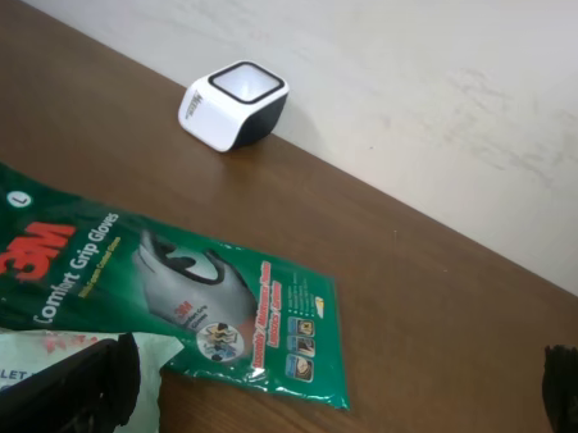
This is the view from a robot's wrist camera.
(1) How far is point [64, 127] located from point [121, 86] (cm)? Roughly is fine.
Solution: 16 cm.
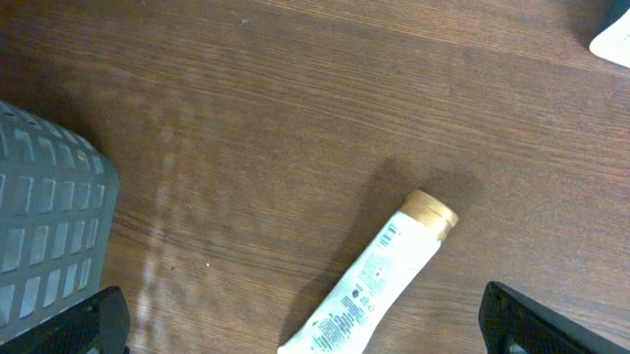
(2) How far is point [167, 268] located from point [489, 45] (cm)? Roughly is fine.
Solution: 40 cm.
